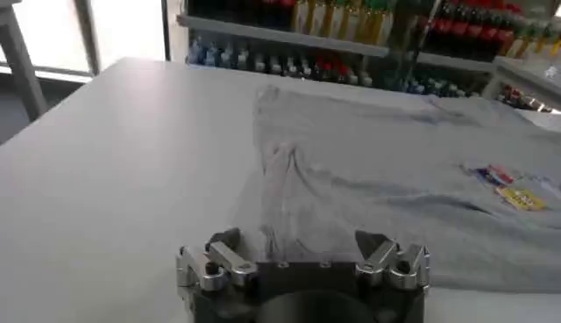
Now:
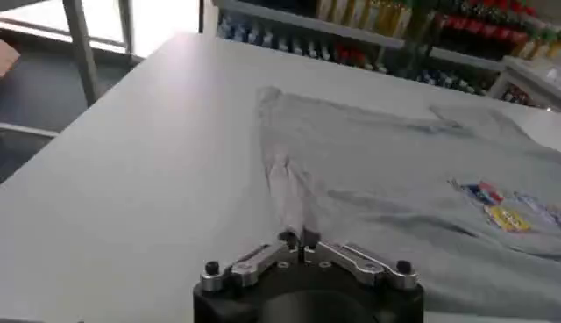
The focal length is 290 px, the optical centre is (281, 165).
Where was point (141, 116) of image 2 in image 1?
[34, 194]
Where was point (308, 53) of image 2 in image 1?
[287, 69]
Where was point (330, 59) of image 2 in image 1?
[311, 74]
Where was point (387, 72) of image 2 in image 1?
[372, 82]
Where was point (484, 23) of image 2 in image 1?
[469, 24]
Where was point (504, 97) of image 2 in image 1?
[496, 98]
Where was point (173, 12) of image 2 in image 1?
[142, 37]
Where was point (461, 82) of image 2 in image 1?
[450, 85]
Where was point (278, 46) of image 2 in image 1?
[254, 65]
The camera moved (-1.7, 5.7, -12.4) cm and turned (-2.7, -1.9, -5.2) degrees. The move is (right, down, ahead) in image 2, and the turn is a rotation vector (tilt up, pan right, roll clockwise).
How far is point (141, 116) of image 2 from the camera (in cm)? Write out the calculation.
Same point in image 1: (34, 194)
Lens distortion: small
With the camera's turn undone = (34, 194) rotated by (2.7, 1.9, 5.2) degrees = (50, 158)
Shift in x = 50 - 141 = -91 px
Pixels from centre = 50 - 281 = -231 px
Depth = (focal length * move right - pixels from centre * move ahead) / shift = (290 * (-1.7) - (-231) * (-12.4)) / (-91) = (-493 - 2864.4) / (-91) = -3357.4 / (-91) = 36.9 cm
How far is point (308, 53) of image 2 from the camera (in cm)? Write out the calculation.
Same point in image 1: (287, 69)
Lens distortion: small
With the camera's turn undone = (287, 69) rotated by (2.7, 1.9, 5.2) degrees = (306, 55)
Shift in x = 306 - 308 = -2 px, too small to triangulate
Depth ~ 139.6 cm
